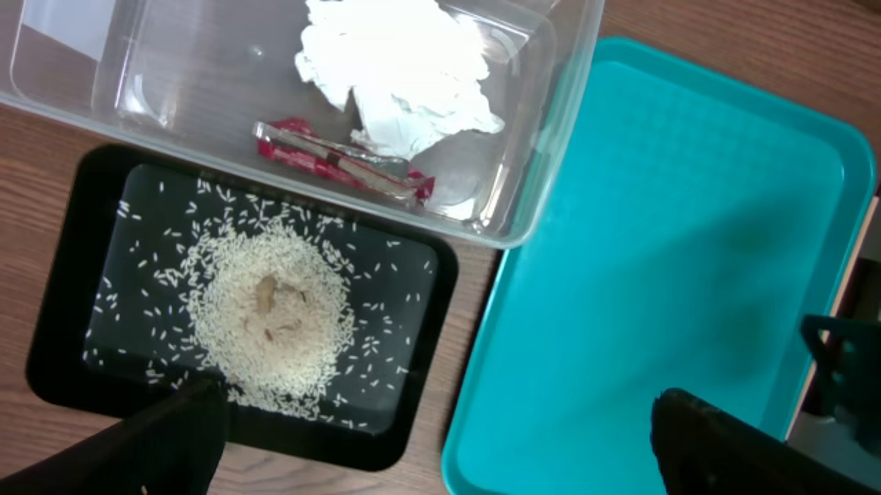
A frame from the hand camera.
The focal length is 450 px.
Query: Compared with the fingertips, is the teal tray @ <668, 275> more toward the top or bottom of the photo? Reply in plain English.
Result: The teal tray @ <668, 275> is closer to the top edge than the fingertips.
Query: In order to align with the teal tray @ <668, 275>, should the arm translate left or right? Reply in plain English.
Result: Right, I think.
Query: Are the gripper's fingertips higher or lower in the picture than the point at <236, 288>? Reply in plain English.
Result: The gripper's fingertips are lower in the picture.
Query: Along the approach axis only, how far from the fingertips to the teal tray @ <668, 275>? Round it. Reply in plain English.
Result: Close to 27 cm.
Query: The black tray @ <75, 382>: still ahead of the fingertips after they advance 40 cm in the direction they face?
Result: nope
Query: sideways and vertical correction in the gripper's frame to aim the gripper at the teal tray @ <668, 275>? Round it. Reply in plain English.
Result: It's 20 cm right and 12 cm down in the gripper's frame.
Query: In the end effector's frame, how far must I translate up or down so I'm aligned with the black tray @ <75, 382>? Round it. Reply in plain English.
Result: The gripper should go 17 cm down.
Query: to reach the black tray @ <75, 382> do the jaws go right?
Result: nope
